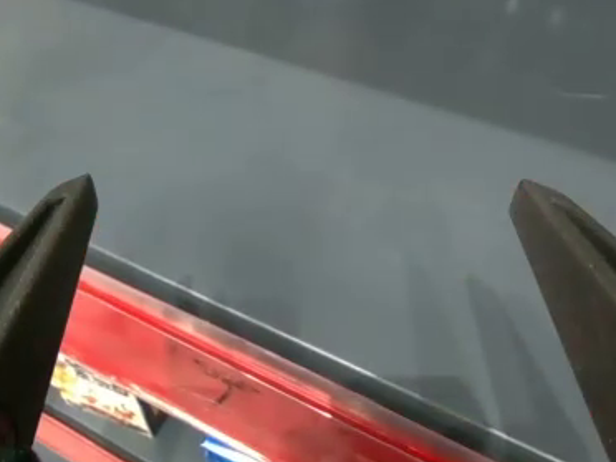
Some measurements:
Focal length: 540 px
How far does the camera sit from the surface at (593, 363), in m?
0.098 m
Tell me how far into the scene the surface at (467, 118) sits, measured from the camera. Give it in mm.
268 mm
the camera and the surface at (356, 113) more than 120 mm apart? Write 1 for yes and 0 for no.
1
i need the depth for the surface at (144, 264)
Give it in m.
0.204 m
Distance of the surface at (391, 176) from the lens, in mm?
243 mm
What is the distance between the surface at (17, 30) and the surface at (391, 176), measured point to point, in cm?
21.9 cm
